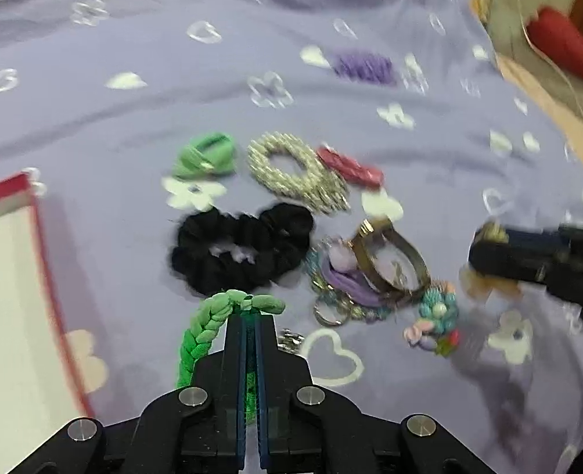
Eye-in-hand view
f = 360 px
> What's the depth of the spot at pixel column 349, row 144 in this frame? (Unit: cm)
approx. 32.0cm
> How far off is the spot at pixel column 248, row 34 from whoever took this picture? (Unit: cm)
approx. 40.4cm
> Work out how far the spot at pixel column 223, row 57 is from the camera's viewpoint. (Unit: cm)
approx. 36.0cm
